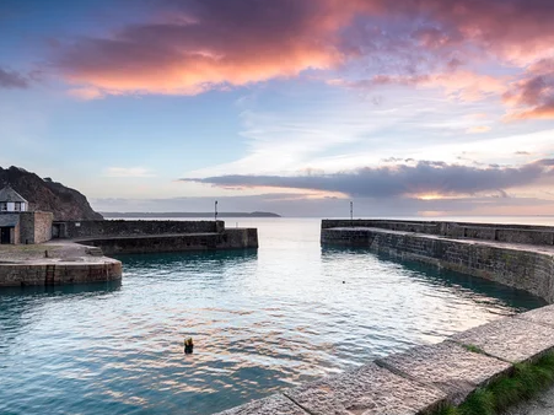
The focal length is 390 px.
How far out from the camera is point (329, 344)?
10965 millimetres

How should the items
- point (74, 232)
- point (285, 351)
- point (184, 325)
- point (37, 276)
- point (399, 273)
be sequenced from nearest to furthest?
point (285, 351) → point (184, 325) → point (37, 276) → point (399, 273) → point (74, 232)

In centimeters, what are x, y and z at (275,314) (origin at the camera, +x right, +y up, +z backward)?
(-2, -416, -1488)

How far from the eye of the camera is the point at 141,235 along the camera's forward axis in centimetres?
4324

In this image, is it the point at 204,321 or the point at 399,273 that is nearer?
the point at 204,321

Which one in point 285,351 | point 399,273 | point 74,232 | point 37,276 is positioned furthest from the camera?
point 74,232

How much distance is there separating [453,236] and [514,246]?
9.77 metres

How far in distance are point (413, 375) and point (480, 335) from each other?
189 centimetres

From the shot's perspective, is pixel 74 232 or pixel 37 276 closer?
pixel 37 276

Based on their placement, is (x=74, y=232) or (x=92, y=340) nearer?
(x=92, y=340)

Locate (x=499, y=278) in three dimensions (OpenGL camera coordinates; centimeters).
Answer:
(1221, -390, -2033)

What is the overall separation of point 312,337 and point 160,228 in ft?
121

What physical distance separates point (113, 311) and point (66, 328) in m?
2.48

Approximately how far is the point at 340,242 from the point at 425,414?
152 ft

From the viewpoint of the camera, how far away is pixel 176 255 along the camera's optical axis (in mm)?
38565

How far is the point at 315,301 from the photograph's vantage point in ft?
56.7

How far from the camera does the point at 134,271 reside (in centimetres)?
2737

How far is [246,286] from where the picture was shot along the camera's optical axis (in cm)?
2168

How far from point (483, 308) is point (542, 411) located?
523 inches

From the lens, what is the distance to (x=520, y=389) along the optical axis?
3654mm

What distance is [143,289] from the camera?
67.7 feet

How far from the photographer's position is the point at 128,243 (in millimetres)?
39761

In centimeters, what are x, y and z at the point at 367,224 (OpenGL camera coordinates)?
(1316, -246, -5487)
